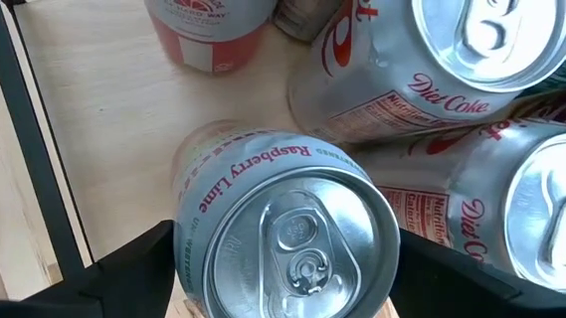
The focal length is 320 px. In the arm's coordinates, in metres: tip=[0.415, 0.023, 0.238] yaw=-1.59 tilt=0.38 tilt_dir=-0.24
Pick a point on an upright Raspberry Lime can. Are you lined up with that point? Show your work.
Upright Raspberry Lime can: at (283, 247)
Spot straight below the gripper: (285, 233)
Gap right in the image ≈ -0.006 m
Gap up in the image ≈ 0.000 m
Image right, in the arm's axes = (cos(yaw), sin(yaw)) = (cos(-1.59), sin(-1.59)) = (-0.019, -1.000)
Image up, in the arm's axes = (-sin(yaw), cos(yaw)) = (1.000, -0.019)
Move = gap right · image right + gap up · image up = -0.006 · (-0.019, -1.000) + 0.000 · (1.000, -0.019) = (0.000, 0.006) m
New position = tip + move = (0.415, 0.023) + (0.000, 0.006) = (0.415, 0.029) m
Distance to move = √(0.000² + 0.006²) = 0.006 m
Lined up (within 0.02 m)? 0.006 < 0.02, so yes
